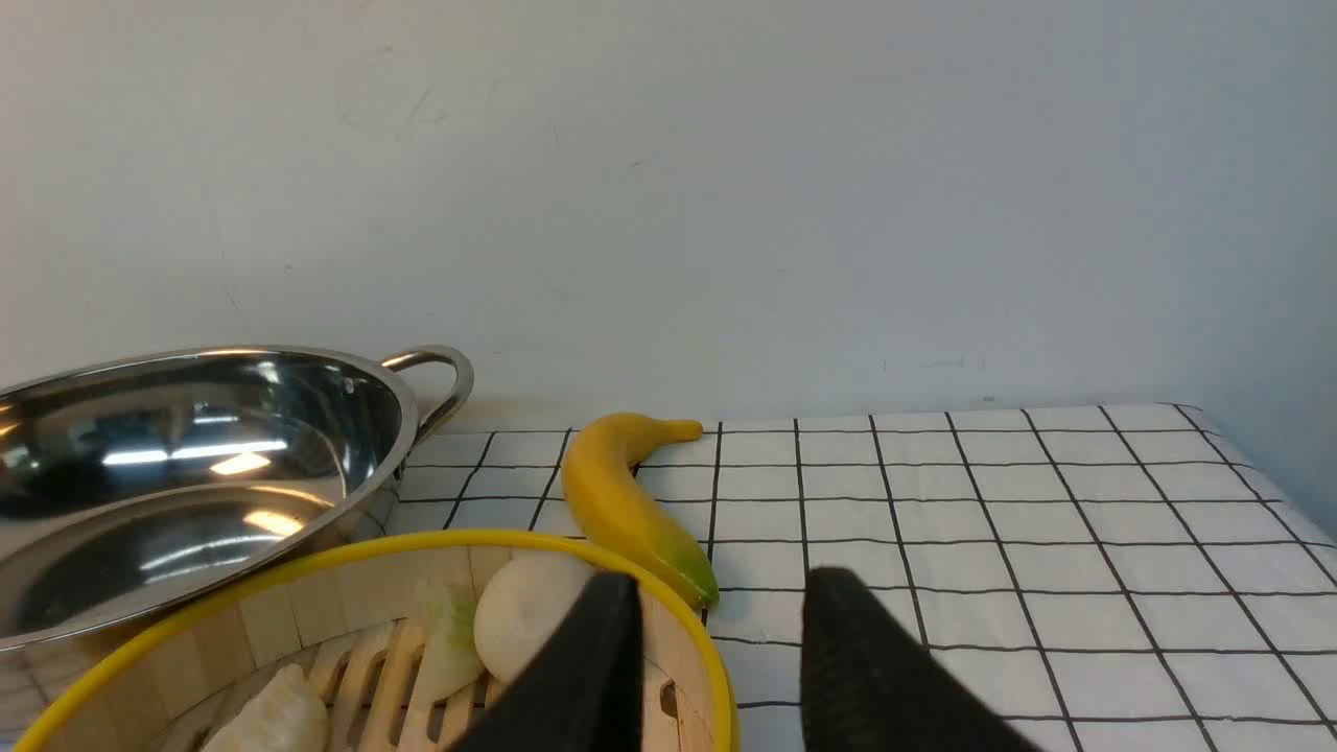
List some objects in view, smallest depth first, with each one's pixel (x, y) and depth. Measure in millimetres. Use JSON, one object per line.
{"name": "white round vegetable", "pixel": [526, 600], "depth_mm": 343}
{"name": "pale green vegetable", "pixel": [450, 662], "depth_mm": 353}
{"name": "yellow-rimmed basket", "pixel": [346, 615], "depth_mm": 387}
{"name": "yellow banana", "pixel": [601, 492], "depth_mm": 463}
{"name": "stainless steel bowl", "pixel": [134, 489], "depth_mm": 546}

